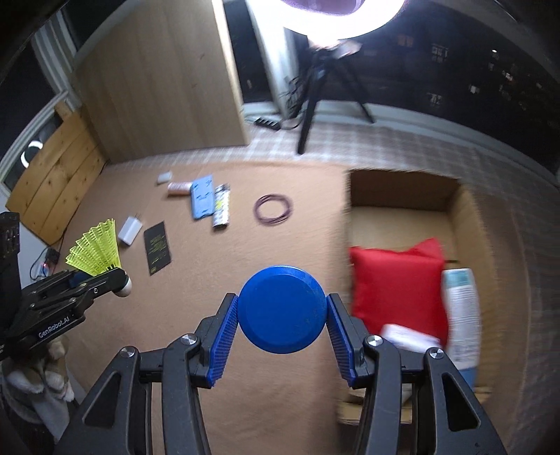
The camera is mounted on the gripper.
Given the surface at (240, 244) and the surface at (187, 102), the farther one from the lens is the surface at (187, 102).
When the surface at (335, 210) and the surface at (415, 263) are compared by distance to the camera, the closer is the surface at (415, 263).
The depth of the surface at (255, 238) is 11.3 inches.
